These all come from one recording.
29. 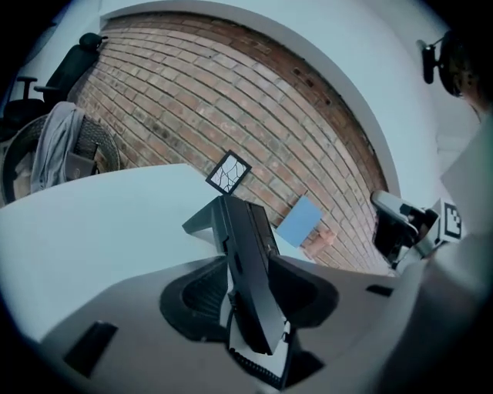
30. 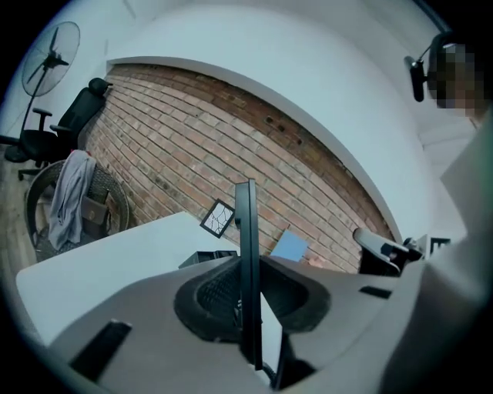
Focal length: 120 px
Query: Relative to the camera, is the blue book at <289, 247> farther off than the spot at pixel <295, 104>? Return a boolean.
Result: true
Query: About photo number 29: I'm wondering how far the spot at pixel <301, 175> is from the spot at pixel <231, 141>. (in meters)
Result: 0.324
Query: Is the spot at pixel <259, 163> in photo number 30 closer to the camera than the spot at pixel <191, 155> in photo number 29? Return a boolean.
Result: false
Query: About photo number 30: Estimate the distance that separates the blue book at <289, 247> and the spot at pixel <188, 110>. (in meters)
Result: 0.908
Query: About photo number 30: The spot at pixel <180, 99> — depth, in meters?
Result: 0.500
